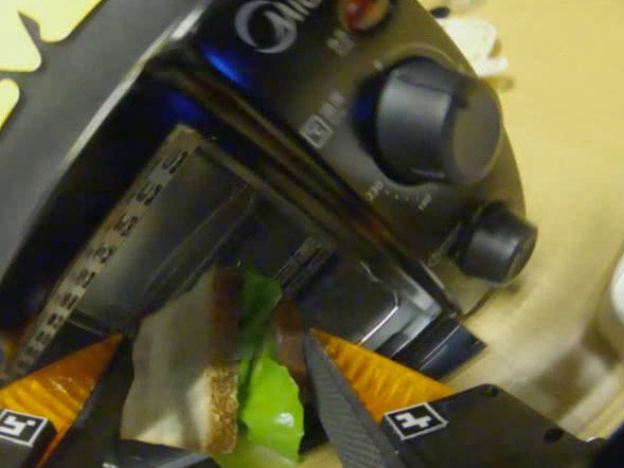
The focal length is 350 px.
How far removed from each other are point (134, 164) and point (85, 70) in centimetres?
48.5

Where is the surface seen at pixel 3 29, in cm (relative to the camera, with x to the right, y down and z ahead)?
(-44.7, -36.8, 26.4)

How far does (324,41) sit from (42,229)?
3.48 inches

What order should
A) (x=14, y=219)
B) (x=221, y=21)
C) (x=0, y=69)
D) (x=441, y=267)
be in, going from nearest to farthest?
(x=221, y=21) → (x=441, y=267) → (x=0, y=69) → (x=14, y=219)

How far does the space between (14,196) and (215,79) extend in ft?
1.794

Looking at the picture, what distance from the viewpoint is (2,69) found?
29.5 cm

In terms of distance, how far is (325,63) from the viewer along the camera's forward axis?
0.072m

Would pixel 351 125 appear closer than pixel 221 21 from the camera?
No

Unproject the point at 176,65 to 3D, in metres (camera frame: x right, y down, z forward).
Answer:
(-0.026, -0.039, 0.057)

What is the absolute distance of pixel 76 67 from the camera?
0.359 m

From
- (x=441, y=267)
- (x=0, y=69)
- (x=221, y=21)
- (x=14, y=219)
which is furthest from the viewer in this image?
(x=14, y=219)

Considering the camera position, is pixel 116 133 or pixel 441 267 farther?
pixel 441 267

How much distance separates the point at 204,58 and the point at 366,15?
4.8 centimetres

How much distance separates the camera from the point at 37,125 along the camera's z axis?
1.192ft

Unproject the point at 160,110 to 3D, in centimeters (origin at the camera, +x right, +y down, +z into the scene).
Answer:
(-3.2, -3.1, 6.5)

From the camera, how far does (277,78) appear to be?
6.7 centimetres

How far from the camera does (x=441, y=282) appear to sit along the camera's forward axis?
0.137 m

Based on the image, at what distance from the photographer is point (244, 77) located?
0.063 meters

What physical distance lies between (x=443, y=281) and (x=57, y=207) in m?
0.142

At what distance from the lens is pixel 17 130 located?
349mm

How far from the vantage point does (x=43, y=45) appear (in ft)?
1.037
